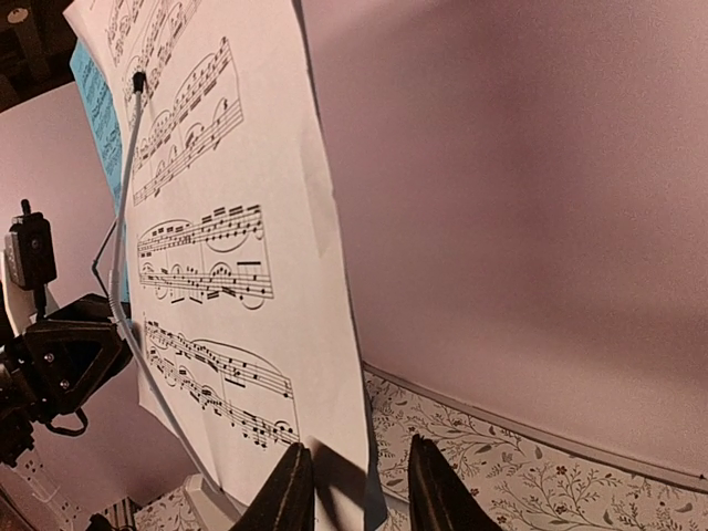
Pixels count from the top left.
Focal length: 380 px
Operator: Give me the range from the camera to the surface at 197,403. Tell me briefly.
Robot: It's about 15.2 cm away.
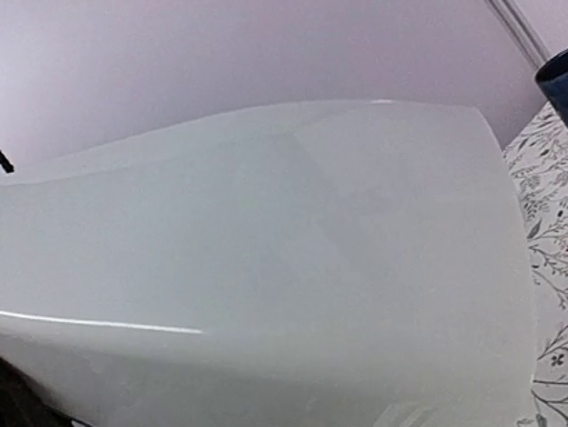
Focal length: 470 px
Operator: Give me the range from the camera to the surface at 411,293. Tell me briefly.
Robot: It's about 7.8 cm away.
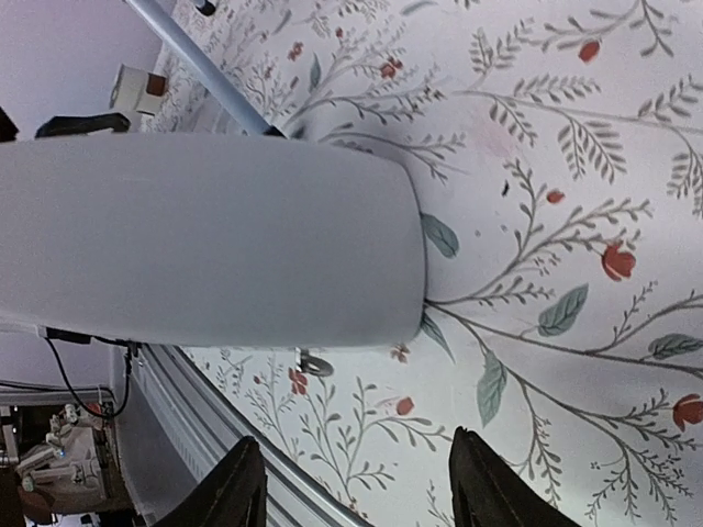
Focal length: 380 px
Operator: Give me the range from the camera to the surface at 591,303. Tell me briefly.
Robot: It's about 10.8 cm away.
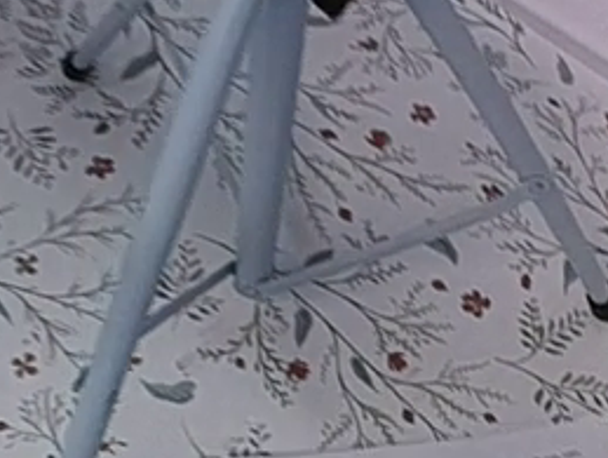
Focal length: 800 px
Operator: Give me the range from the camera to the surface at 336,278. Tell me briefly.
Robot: It's about 44.8 cm away.
